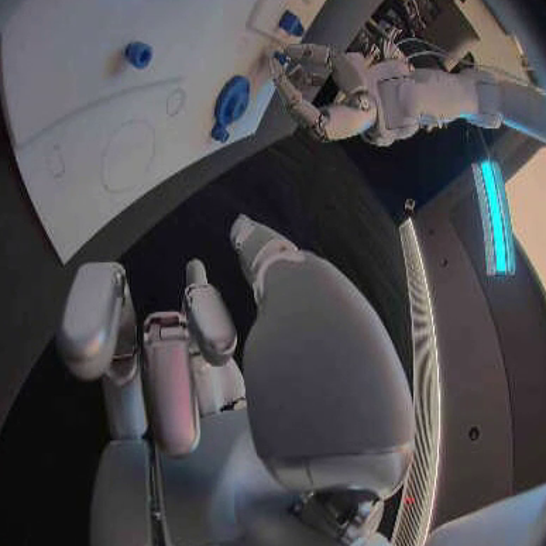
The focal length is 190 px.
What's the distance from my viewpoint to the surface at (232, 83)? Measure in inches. 7 inches from the camera.
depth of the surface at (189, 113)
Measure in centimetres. Estimated at 17 centimetres.
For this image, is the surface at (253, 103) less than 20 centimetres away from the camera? nope
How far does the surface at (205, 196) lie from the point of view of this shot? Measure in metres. I'd estimate 0.34 metres.
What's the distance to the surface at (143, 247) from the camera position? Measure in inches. Somewhere near 9 inches.
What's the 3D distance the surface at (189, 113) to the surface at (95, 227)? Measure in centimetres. Looks like 13 centimetres.
